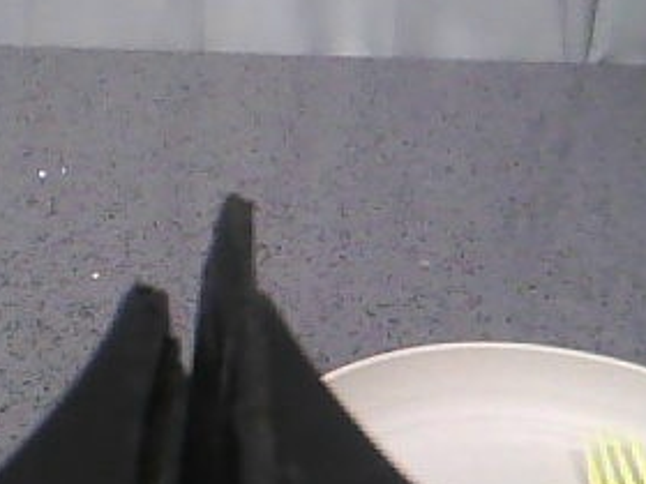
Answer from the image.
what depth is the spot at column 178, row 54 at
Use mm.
Approximately 754mm.
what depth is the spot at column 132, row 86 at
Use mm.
Approximately 701mm.
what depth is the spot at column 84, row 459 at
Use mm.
Approximately 81mm.
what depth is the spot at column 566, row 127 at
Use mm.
Approximately 684mm.
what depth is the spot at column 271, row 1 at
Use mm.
Approximately 749mm.
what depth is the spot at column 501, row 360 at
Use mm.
Approximately 439mm.
